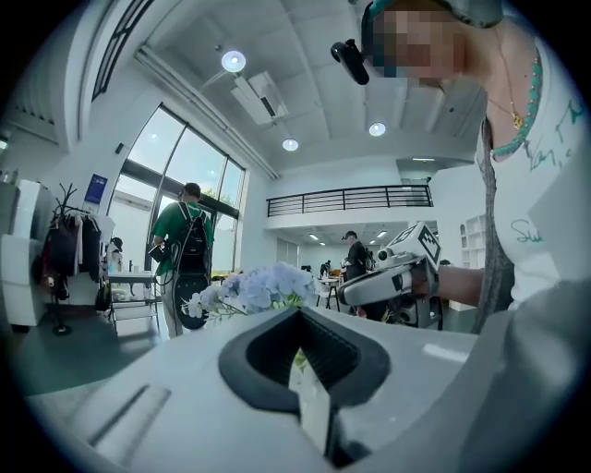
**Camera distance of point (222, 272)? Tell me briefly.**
Close to 3.78 m.

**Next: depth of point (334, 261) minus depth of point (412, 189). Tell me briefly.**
3.45 m farther.

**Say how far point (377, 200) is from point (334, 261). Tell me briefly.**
Estimated: 4.06 m.

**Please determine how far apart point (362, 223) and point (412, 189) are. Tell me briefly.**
Somewhere around 2.29 m.

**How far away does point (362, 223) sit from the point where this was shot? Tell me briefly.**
4.29 m from the camera.

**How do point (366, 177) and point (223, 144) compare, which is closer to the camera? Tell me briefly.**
I'd say point (223, 144).

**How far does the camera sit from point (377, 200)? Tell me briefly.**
It's roughly 4.30 m from the lens.

